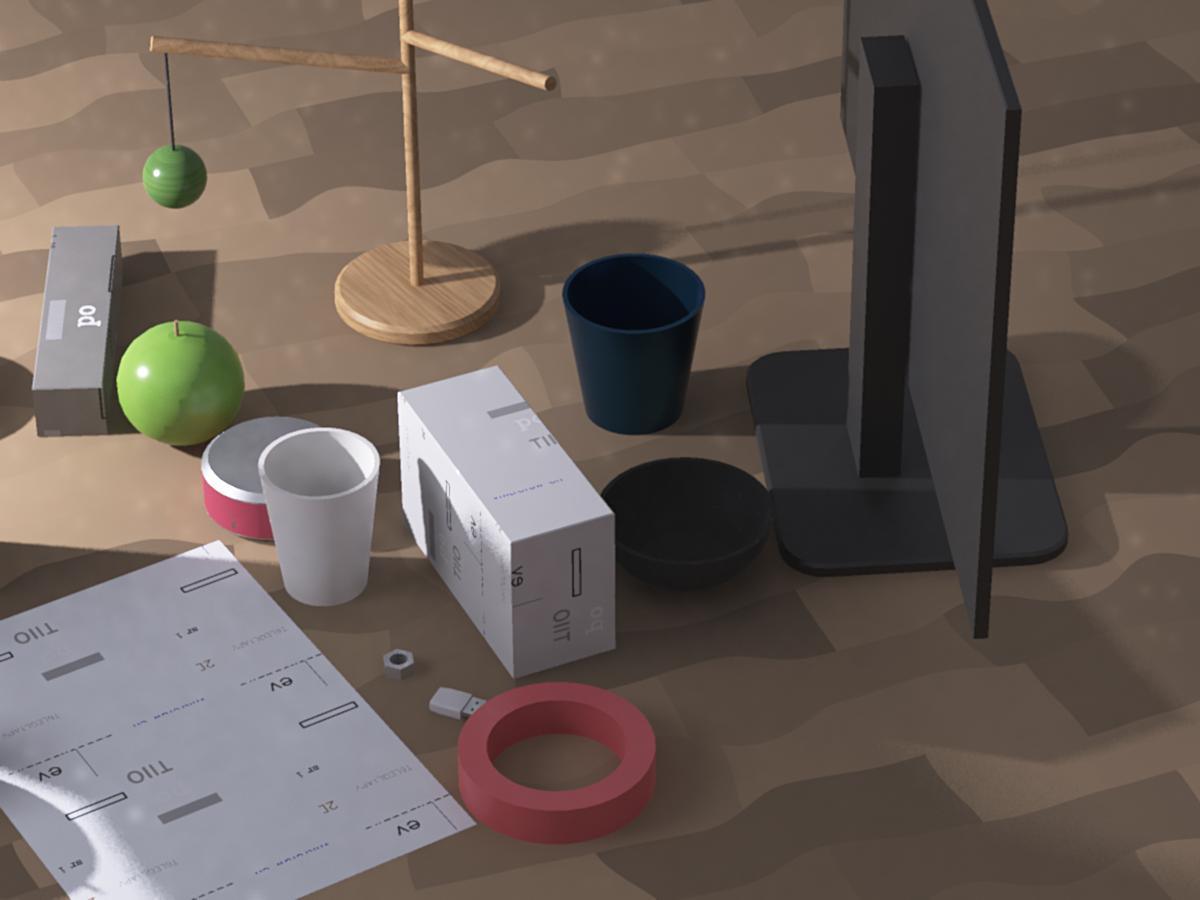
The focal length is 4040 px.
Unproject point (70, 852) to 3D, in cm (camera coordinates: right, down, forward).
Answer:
(-28.2, 21.4, 215.3)

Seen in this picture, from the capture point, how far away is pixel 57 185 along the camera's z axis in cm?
268.8

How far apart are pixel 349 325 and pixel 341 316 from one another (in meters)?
0.01

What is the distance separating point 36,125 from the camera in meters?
2.75

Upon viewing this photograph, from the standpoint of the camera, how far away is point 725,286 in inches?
101.77

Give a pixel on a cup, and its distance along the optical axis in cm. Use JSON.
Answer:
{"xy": [633, 338], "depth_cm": 239.8}

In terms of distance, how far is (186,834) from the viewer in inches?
85.19

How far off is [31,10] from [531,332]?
54.5 cm

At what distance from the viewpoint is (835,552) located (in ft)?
7.69

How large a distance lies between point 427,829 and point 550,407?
393mm

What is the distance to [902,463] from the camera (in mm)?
2413

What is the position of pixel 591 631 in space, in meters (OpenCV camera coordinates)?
(-0.005, 0.102, 2.273)

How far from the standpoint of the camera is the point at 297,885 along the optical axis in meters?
2.13

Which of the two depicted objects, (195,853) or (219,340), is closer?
(195,853)

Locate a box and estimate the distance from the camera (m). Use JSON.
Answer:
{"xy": [78, 331], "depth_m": 2.485}

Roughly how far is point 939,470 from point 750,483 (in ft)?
0.46

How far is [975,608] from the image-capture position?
2.16 m

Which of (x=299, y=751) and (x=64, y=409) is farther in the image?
(x=64, y=409)

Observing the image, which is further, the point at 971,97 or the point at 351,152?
the point at 351,152
